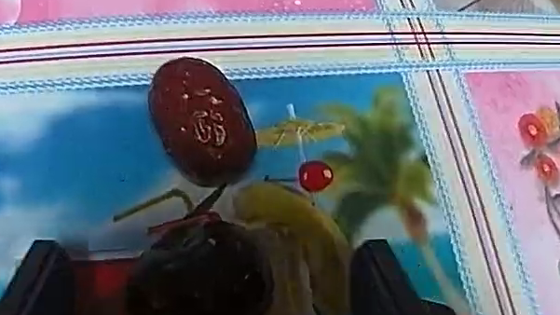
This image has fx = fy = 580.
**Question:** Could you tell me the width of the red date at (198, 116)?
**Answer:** Approx. 2.1 cm.

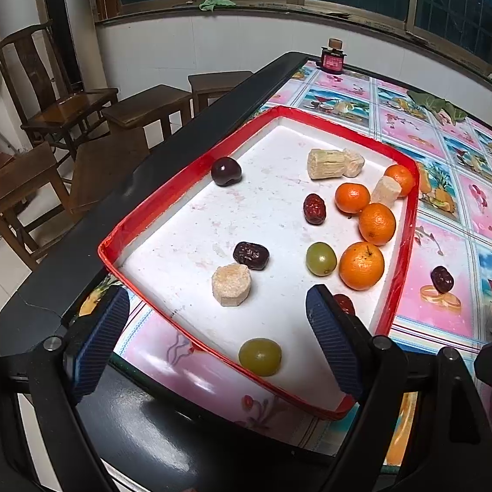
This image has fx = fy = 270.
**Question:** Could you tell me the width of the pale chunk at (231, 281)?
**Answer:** Approx. 2.5 cm.

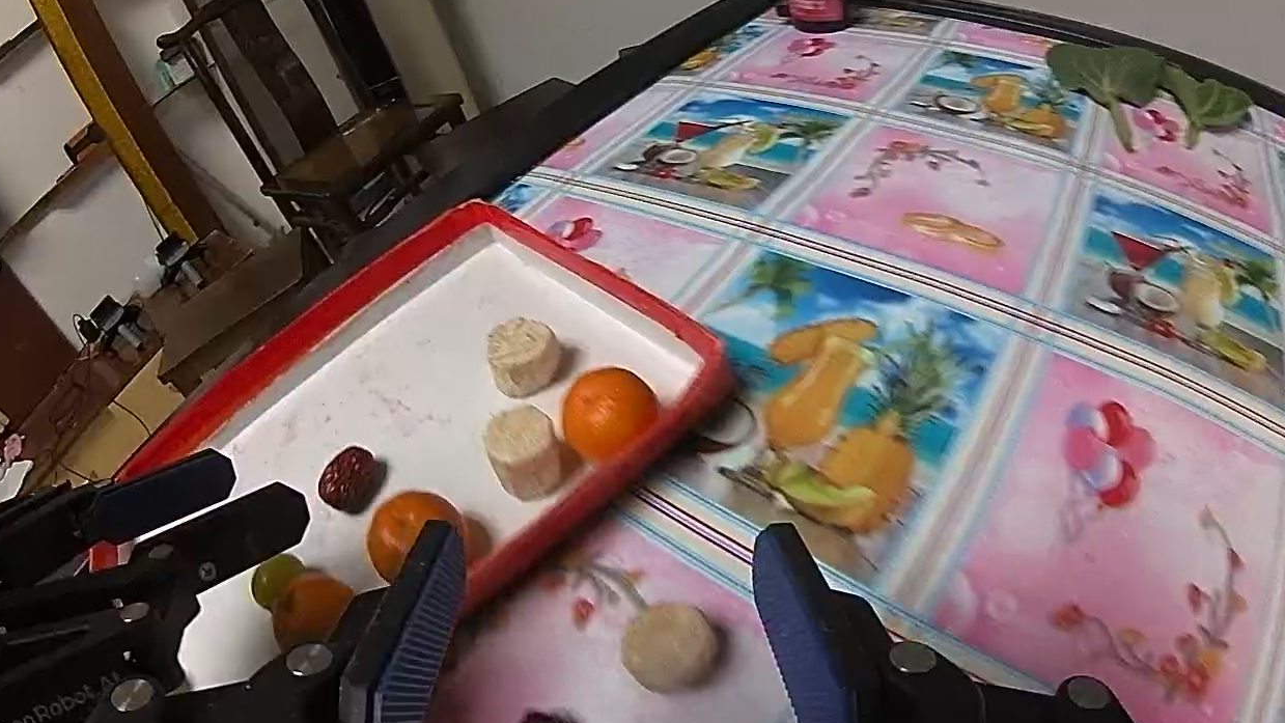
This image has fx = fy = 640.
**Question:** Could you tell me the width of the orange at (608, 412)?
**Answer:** Approx. 3.4 cm.

